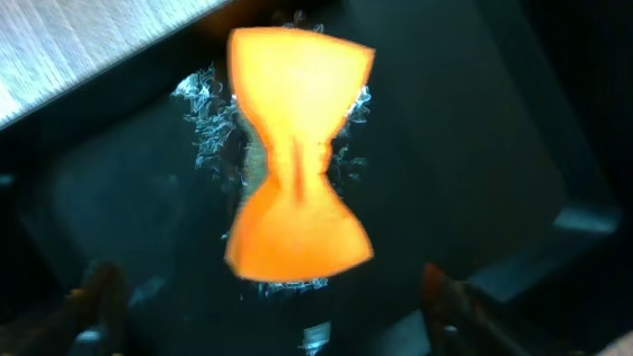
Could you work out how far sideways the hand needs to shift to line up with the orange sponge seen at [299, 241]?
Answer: 1.0 centimeters to the right
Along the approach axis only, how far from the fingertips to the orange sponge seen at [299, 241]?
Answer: approximately 3.4 centimeters
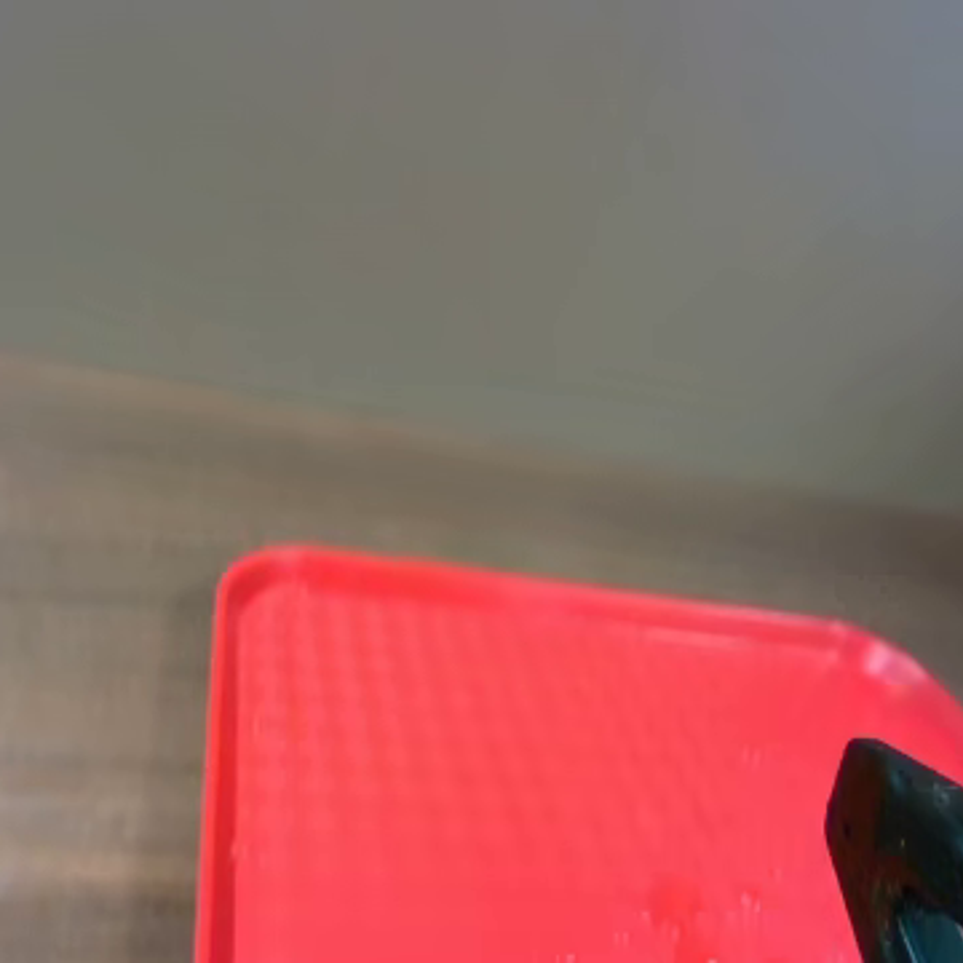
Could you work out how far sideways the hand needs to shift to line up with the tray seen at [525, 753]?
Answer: 5.2 centimeters to the right
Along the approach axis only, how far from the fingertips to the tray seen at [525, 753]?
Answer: approximately 20.4 centimeters
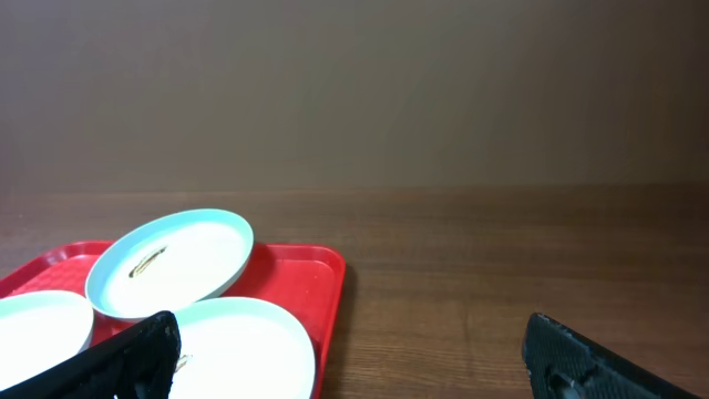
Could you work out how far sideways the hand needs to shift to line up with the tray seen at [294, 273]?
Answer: 6.9 centimeters to the left
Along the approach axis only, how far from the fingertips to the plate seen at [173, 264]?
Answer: approximately 29.7 centimeters
